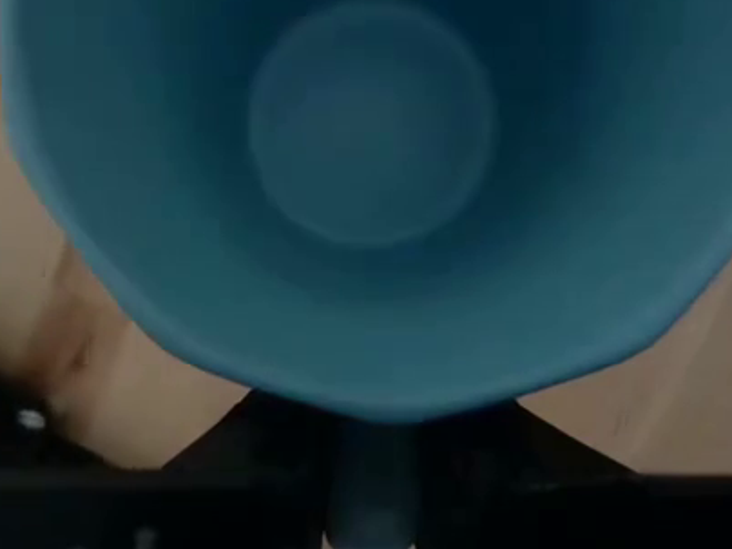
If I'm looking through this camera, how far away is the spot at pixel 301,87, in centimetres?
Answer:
12.7 cm
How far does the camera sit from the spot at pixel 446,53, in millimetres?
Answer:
126 mm
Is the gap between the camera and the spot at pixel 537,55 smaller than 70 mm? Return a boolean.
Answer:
False
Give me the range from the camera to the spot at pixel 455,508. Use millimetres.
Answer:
70 mm
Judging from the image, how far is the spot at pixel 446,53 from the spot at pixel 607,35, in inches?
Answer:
1.6 in
